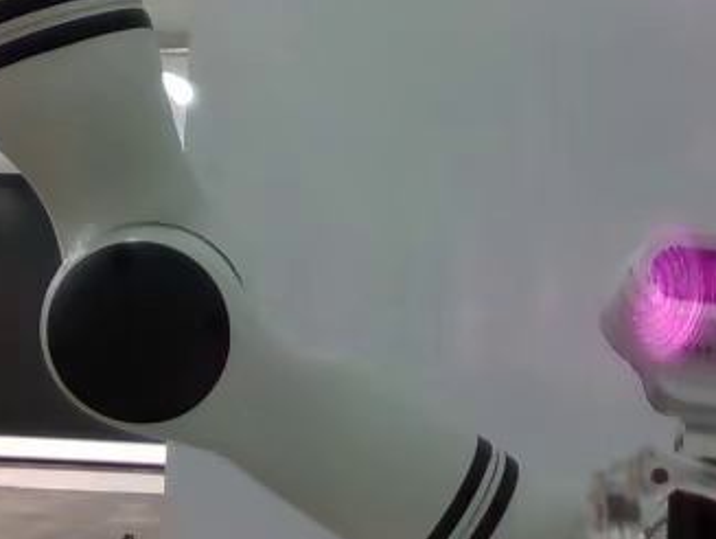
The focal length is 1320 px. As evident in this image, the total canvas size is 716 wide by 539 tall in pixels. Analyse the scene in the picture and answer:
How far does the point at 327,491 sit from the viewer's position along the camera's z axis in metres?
0.421

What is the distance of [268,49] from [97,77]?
1.308ft

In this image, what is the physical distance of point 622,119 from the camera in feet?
2.501

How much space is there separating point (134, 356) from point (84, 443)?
15.794 feet

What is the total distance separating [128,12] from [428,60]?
0.386 metres

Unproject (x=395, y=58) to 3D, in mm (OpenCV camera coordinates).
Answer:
(22, -126, 791)

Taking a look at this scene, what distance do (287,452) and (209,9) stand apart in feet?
1.495

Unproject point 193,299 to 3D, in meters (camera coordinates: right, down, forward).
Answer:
(-0.049, 0.009, 0.398)

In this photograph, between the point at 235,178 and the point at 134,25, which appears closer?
the point at 134,25

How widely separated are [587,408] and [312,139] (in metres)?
0.229

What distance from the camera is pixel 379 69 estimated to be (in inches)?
31.19

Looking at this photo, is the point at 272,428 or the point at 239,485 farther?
the point at 239,485

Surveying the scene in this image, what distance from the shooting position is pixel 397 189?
0.790 metres

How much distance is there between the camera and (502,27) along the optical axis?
779 millimetres

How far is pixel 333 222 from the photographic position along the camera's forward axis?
797 millimetres

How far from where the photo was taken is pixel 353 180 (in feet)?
2.608

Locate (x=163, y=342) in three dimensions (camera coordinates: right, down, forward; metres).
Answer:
(-0.058, 0.022, 0.397)

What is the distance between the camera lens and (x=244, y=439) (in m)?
0.413

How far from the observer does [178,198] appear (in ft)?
1.438

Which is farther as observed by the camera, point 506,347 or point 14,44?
point 506,347
